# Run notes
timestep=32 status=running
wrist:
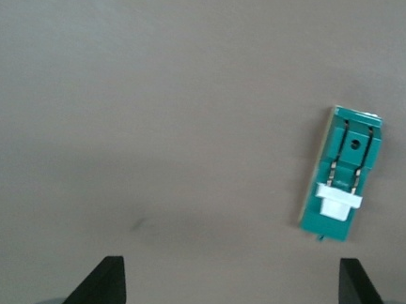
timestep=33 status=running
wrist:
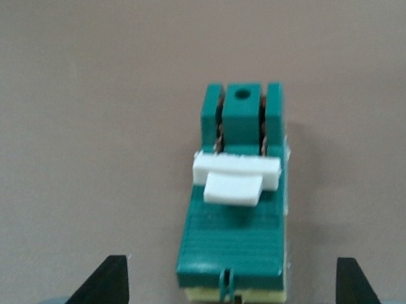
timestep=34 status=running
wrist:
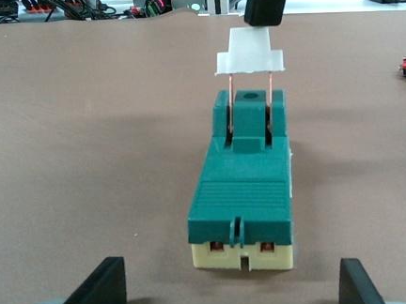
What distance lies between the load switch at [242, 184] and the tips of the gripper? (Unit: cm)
4.3 cm
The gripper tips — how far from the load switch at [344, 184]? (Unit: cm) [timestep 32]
18.4 cm
